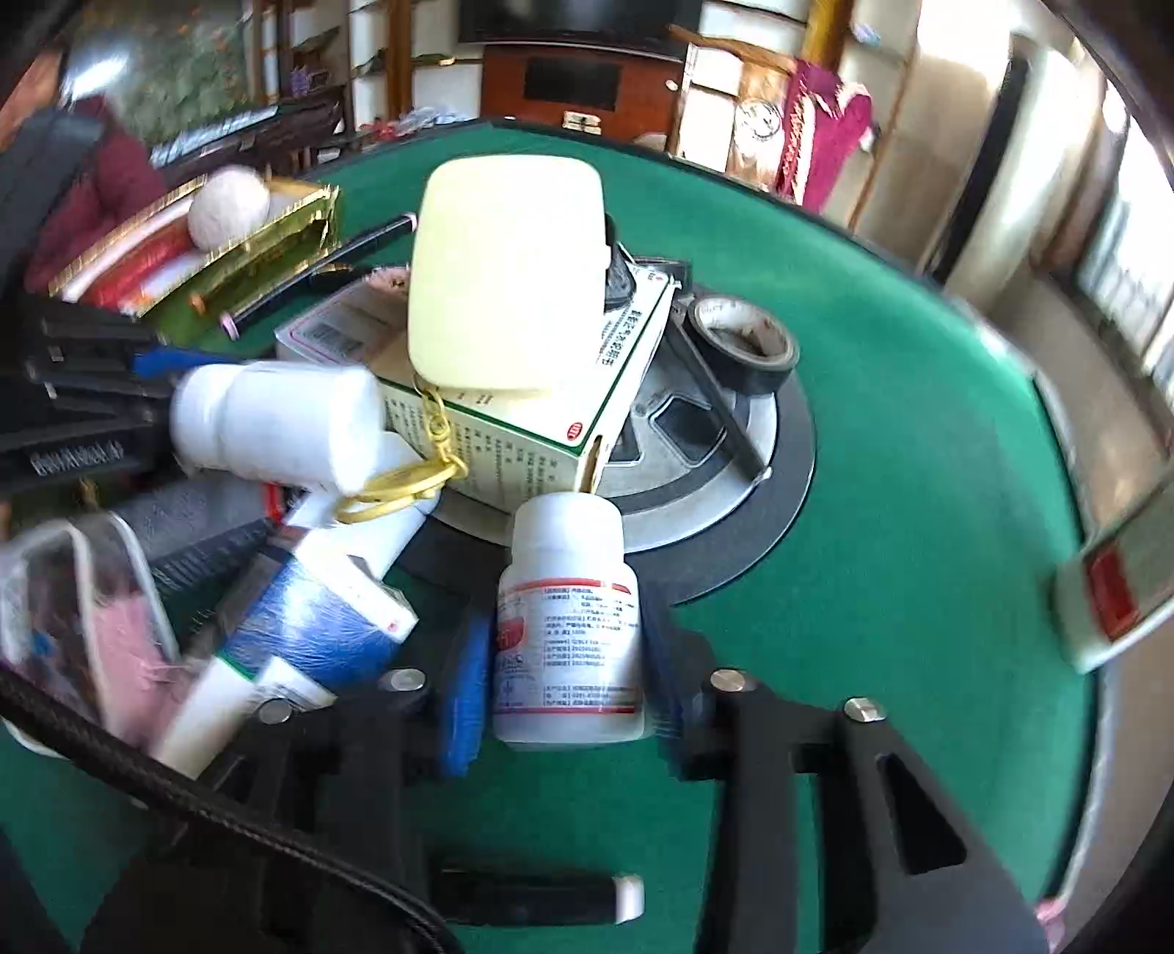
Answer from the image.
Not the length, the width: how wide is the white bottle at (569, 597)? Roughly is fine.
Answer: 3 cm
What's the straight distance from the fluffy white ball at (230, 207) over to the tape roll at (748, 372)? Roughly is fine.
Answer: 35 cm
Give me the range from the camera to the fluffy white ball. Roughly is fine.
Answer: 21 cm
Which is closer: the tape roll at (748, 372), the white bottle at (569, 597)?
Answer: The white bottle
